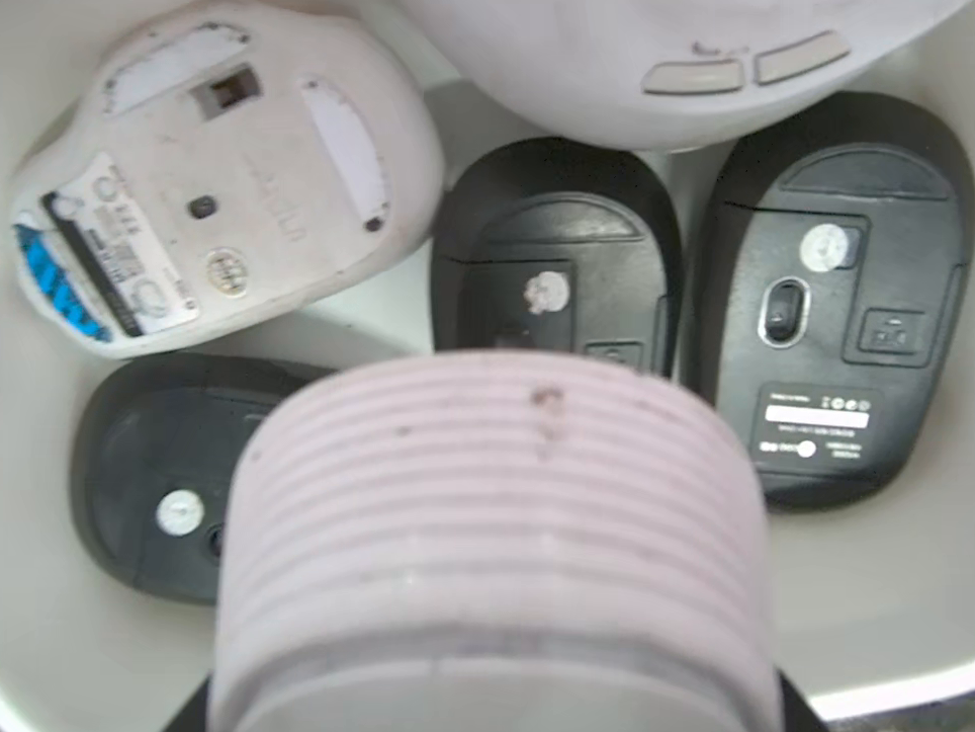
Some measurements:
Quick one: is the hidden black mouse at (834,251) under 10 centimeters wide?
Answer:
Yes.
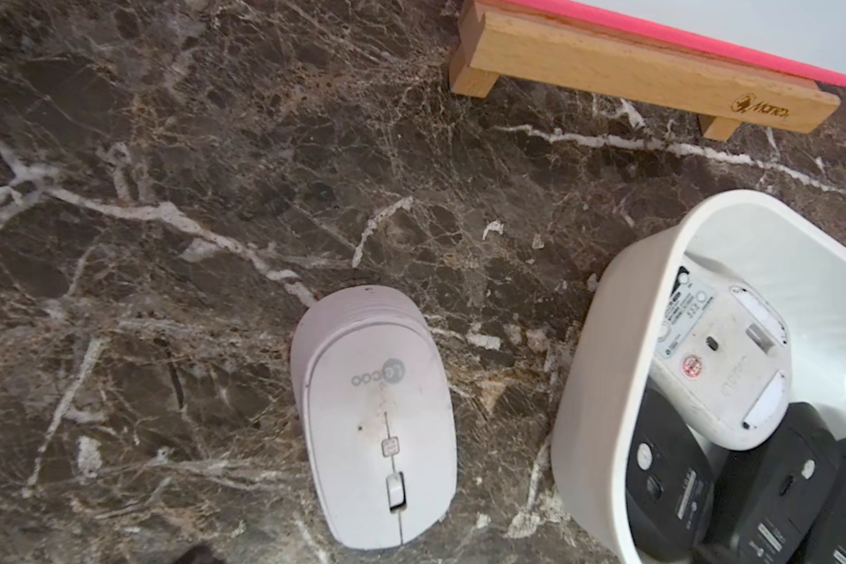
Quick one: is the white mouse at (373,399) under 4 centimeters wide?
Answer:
No.
